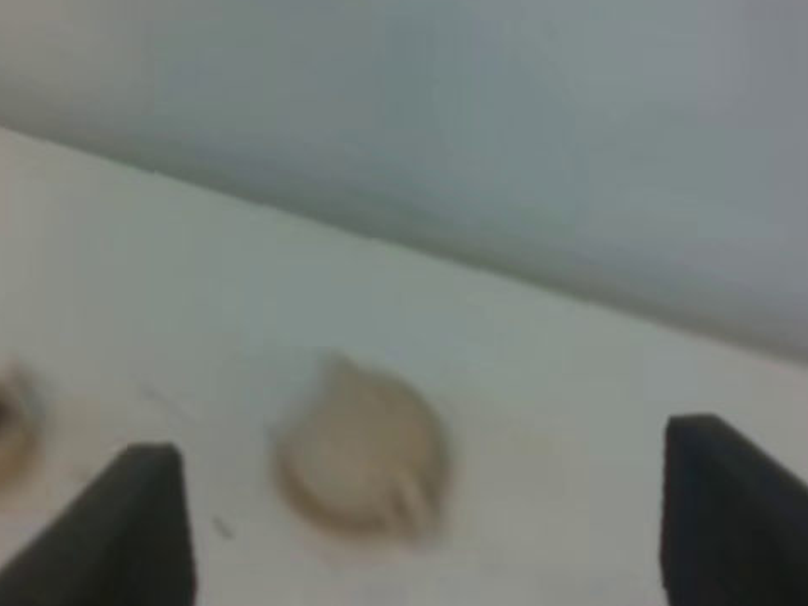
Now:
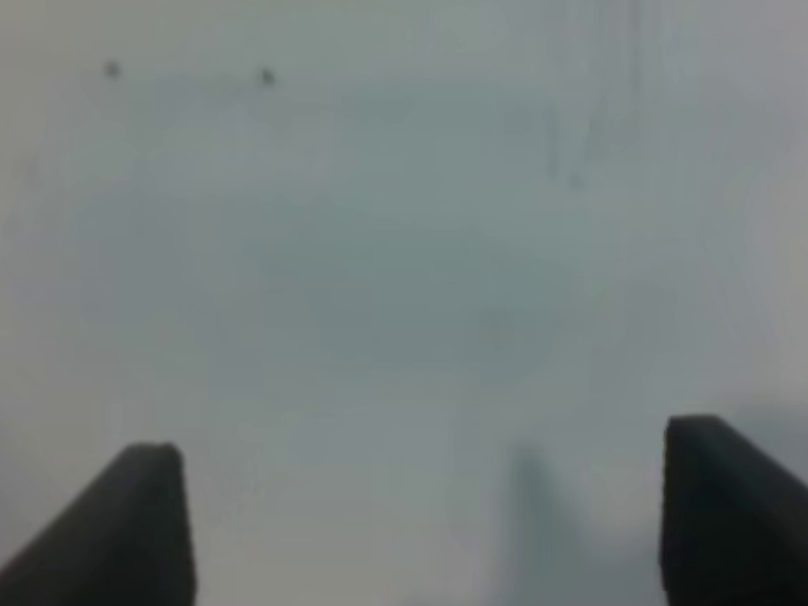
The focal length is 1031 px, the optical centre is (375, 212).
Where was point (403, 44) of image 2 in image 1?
out of view
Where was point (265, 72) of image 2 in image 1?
out of view
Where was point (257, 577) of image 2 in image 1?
out of view
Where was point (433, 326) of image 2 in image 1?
out of view
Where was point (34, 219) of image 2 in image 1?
out of view
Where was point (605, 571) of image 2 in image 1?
out of view
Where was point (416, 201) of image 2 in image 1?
out of view
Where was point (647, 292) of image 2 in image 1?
out of view
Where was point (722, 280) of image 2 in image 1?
out of view
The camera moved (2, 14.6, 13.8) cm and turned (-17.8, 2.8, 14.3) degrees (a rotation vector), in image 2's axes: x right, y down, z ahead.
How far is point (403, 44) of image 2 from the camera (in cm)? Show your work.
Match in image 1: out of view, so can't triangulate
Depth by eye ≈ 44.4 cm
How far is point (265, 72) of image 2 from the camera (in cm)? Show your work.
Match in image 1: out of view, so can't triangulate
Depth by eye ≈ 43.8 cm
